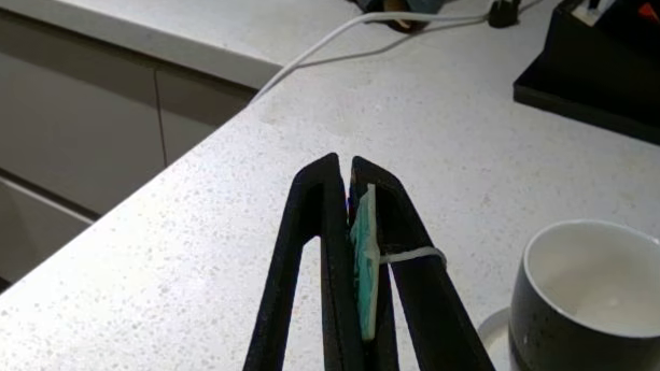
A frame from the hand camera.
Measured from the camera, the farther of point (613, 208) and point (592, 109) is point (592, 109).
The camera is separated from point (617, 186) by 615 mm.
The distance between the lens and point (22, 86) is 1076 mm.
Taking depth into account, point (22, 86) and point (617, 186) are 875 mm apart.
